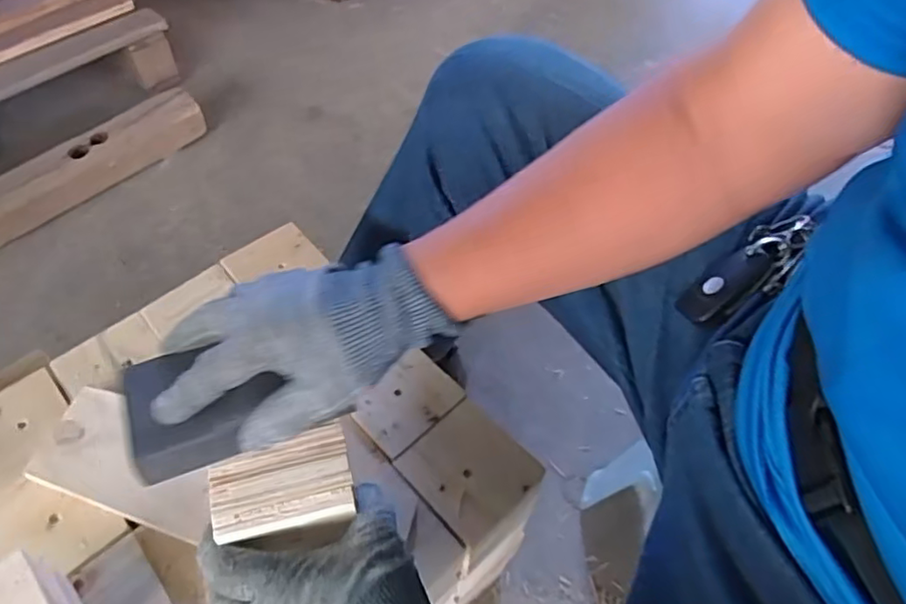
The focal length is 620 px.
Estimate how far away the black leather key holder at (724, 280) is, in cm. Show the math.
Opposite edges: (685, 316), (781, 244)
True size ≈ 8.2 cm
Size in the image = sqrt((781 - 685)^2 + (316 - 244)^2) = 120 px
Distance from the camera = focal length * true size / size in the image = 620 * 8.2 / 120 = 42.4 cm
